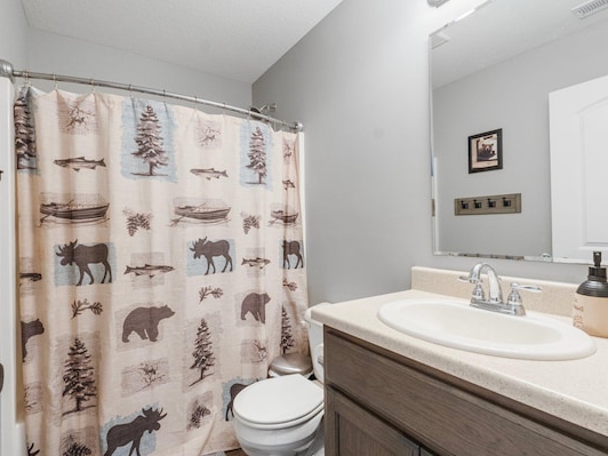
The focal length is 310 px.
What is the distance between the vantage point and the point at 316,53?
1.98 meters

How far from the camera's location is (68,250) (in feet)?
4.53

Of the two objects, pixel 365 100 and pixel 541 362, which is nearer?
pixel 541 362

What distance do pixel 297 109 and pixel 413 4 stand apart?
3.16ft

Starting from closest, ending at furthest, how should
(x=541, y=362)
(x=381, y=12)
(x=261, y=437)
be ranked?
1. (x=541, y=362)
2. (x=261, y=437)
3. (x=381, y=12)

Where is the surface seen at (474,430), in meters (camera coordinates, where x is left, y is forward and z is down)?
(-0.35, 0.65, 0.42)

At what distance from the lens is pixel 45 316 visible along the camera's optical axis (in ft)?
4.38

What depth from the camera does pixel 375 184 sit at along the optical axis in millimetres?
1603

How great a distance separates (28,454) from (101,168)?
1298 mm

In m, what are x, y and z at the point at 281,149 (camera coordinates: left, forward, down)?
(0.15, 2.03, -0.53)

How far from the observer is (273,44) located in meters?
2.15

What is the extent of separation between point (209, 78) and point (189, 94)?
230 millimetres

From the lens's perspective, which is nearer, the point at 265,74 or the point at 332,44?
the point at 332,44

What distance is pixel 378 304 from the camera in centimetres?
115

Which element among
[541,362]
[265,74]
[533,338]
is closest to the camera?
[541,362]

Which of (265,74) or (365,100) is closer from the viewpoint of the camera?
(365,100)

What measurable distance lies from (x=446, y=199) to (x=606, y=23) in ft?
2.24

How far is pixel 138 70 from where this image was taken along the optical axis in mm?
2230

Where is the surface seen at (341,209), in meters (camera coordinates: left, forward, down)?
(-0.22, 1.84, -0.11)

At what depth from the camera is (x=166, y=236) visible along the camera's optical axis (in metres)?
1.59

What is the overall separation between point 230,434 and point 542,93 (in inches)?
83.7

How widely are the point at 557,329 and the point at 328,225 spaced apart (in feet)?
4.12

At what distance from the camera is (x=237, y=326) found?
181cm
